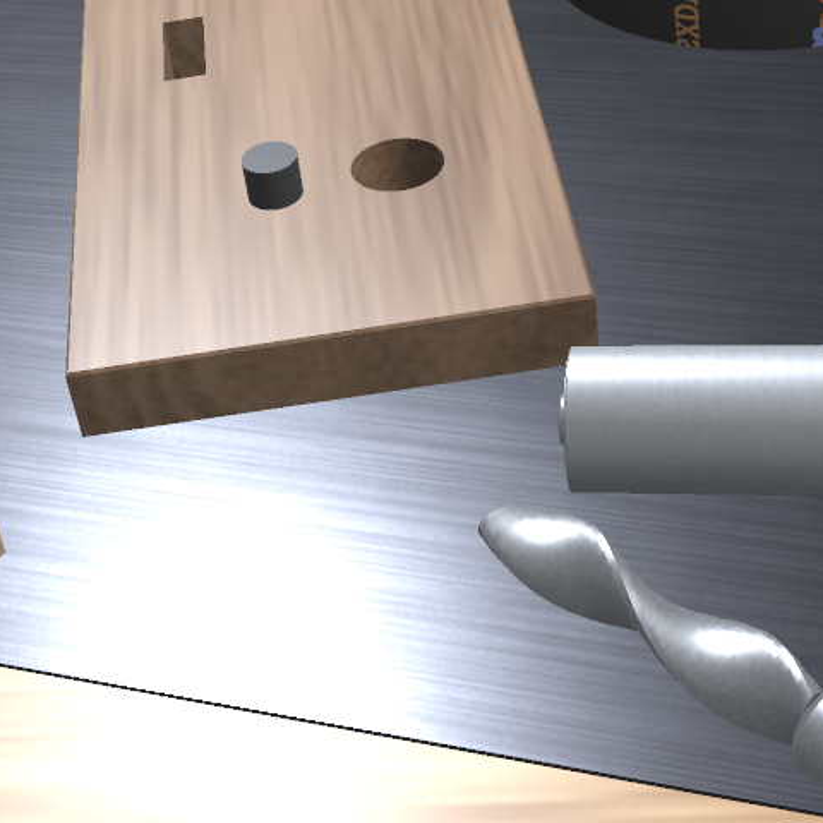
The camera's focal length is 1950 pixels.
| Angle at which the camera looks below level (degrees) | 41 |
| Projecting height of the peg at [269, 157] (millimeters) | 7 |
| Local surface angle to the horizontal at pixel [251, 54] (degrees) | 0 |
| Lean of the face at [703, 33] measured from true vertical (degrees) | 3 |
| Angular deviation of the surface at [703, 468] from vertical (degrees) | 1 |
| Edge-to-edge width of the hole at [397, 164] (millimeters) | 16 |
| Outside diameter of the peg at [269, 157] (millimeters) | 9 |
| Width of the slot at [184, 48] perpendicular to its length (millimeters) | 8 |
